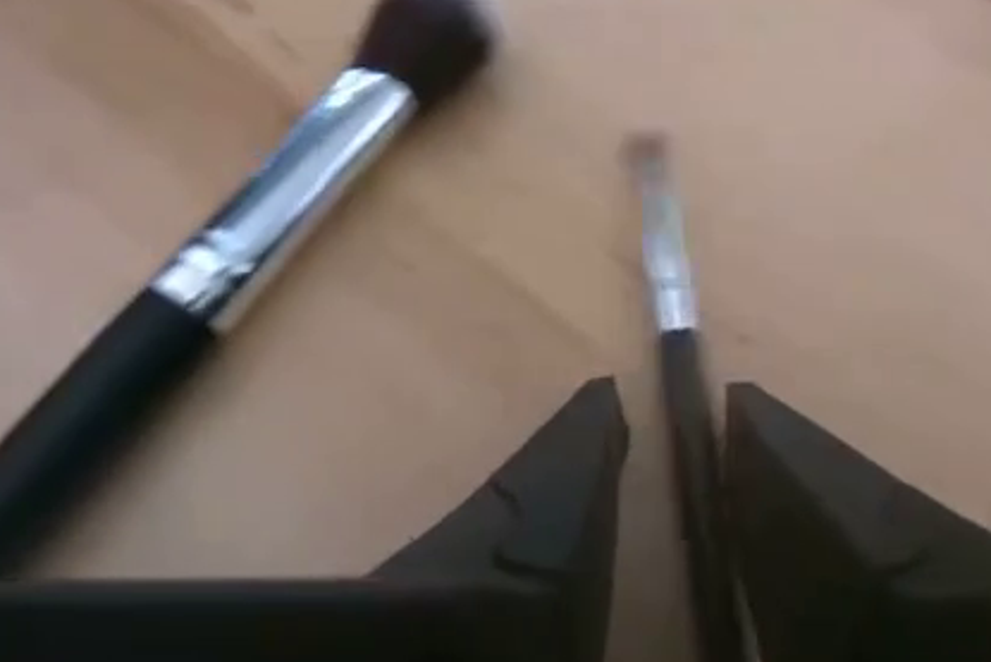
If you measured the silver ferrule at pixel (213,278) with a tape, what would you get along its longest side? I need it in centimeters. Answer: Judging from the image, the silver ferrule at pixel (213,278) is about 4.1 centimetres long.
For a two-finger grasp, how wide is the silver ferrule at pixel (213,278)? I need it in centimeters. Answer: The real-world width of the silver ferrule at pixel (213,278) is close to 1.0 centimetres.
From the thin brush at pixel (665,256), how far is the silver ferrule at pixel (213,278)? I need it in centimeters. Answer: The distance from the thin brush at pixel (665,256) to the silver ferrule at pixel (213,278) is 5.8 centimetres.
